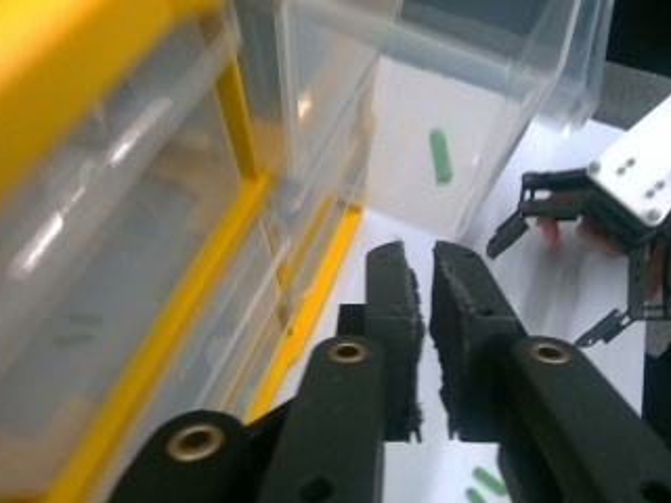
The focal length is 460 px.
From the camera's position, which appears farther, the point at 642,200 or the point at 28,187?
the point at 642,200

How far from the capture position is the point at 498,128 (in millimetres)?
121

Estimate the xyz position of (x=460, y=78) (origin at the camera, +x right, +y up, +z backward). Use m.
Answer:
(0.031, 0.044, -0.112)

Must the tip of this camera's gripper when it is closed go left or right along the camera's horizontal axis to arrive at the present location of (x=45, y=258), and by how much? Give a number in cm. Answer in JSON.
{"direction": "left", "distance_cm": 7.4}

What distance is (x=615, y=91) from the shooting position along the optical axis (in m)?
1.32

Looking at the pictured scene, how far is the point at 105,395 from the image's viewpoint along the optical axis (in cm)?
13.5

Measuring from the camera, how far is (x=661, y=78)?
135.5 cm

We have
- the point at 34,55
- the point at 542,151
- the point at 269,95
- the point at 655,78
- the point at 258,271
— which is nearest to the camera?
the point at 34,55

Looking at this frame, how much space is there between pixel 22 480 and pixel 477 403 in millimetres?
109

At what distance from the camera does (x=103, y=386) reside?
133 mm

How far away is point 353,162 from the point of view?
153 mm

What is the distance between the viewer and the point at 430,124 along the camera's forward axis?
0.422 feet

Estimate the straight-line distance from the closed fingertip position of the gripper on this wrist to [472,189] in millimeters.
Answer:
49

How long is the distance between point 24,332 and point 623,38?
4.932 ft

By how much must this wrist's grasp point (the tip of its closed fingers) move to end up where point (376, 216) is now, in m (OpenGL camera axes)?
(0.019, 0.040, -0.318)

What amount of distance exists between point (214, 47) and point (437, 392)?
311 millimetres

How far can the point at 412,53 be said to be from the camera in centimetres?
11.0

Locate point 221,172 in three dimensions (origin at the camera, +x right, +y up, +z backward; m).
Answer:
(-0.037, 0.026, -0.154)

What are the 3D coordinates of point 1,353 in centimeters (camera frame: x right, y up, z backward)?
(-6.1, -1.9, -9.0)

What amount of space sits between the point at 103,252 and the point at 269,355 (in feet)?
0.57

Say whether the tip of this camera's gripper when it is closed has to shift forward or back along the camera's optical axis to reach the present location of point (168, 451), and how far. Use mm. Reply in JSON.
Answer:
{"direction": "back", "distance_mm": 56}

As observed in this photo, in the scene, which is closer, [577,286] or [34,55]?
[34,55]

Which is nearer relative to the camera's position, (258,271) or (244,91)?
(244,91)

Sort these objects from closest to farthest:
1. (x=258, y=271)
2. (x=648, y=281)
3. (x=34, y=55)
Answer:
(x=34, y=55) → (x=258, y=271) → (x=648, y=281)

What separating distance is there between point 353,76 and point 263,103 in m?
0.03

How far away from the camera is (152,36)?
0.295ft

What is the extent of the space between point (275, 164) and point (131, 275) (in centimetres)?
6.6
